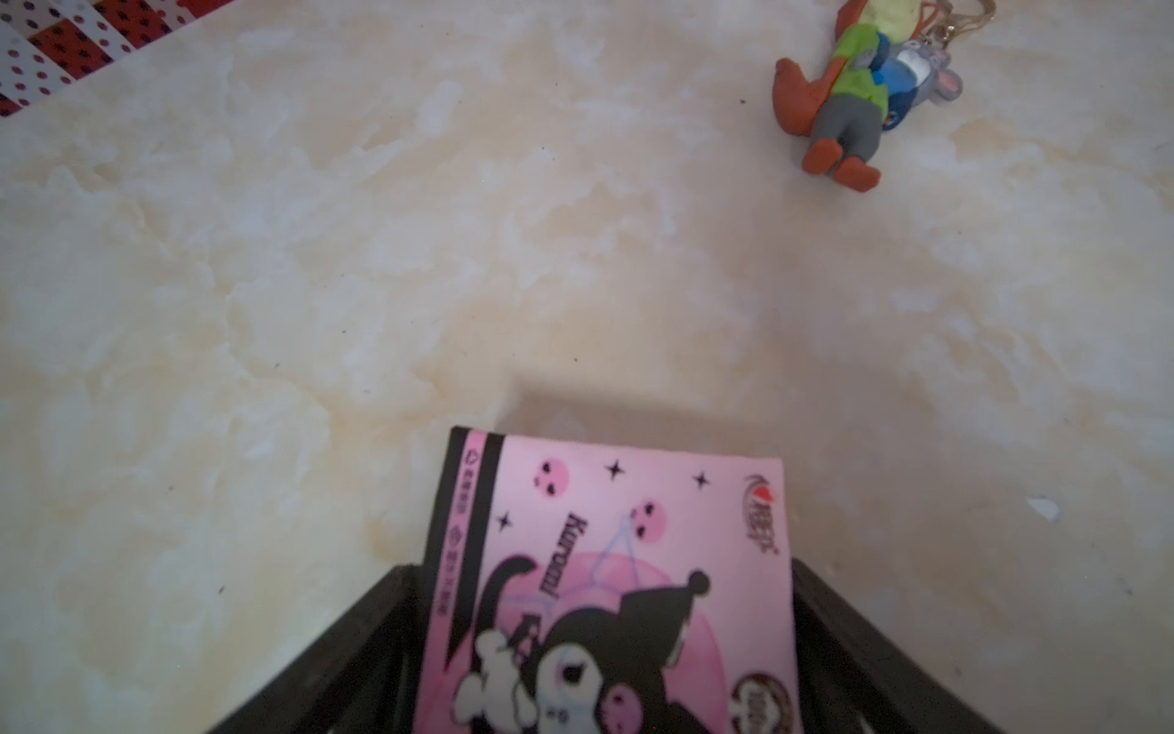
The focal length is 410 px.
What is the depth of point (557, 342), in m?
0.123
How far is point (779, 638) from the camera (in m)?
0.072
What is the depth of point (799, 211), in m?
0.134
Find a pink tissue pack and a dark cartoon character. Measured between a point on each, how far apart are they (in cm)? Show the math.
Pink tissue pack: at (605, 589), depth ≈ 7.2 cm
Dark cartoon character: at (589, 679), depth ≈ 6.8 cm
Gap in the image plane ≈ 1.2 cm
Depth gap = 7.2 - 6.8 = 0.4 cm
Total distance = √(gap in the image plane² + depth gap²) = √(1.2² + 0.4²) = 1.3 cm
